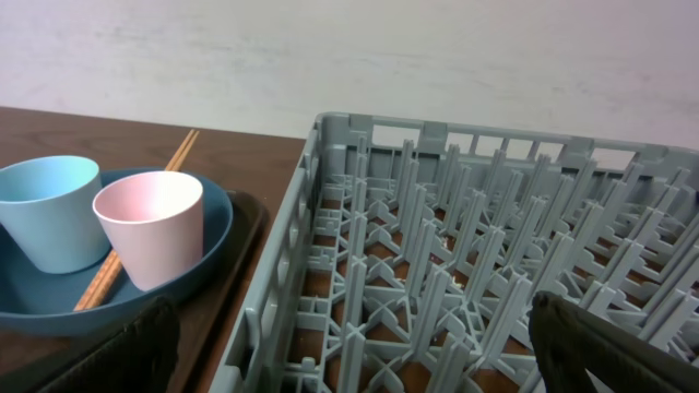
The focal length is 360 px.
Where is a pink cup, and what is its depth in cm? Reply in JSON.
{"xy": [149, 209], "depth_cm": 30.6}
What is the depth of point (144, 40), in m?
0.561
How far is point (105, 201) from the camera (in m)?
0.271
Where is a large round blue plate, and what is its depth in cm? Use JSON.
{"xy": [39, 295], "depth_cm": 28.5}
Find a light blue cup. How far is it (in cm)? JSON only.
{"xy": [49, 185], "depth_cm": 31.0}
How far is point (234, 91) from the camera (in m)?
0.591
